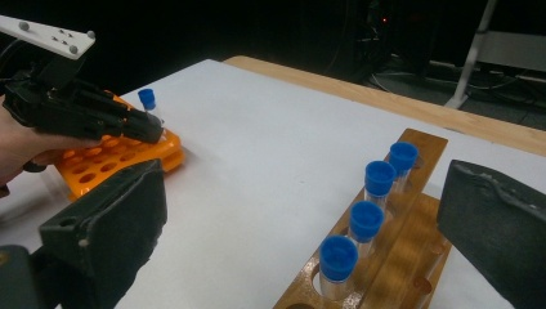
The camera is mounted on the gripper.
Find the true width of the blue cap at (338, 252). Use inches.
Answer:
0.6 inches.
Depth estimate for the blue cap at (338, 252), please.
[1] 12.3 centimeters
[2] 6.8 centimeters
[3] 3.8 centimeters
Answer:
1
